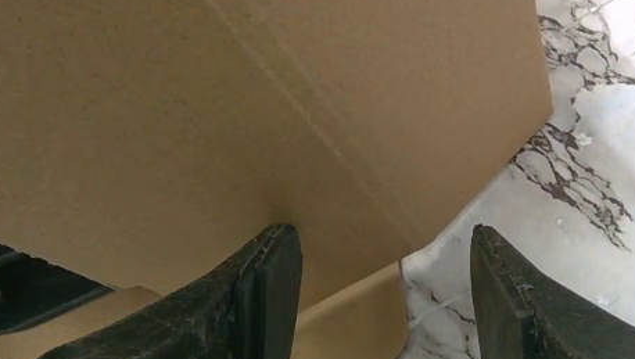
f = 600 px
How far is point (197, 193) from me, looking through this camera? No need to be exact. 0.14 metres
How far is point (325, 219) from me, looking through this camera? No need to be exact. 0.16 metres
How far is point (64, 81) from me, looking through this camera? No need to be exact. 0.11 metres
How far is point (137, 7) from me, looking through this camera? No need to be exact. 0.10 metres
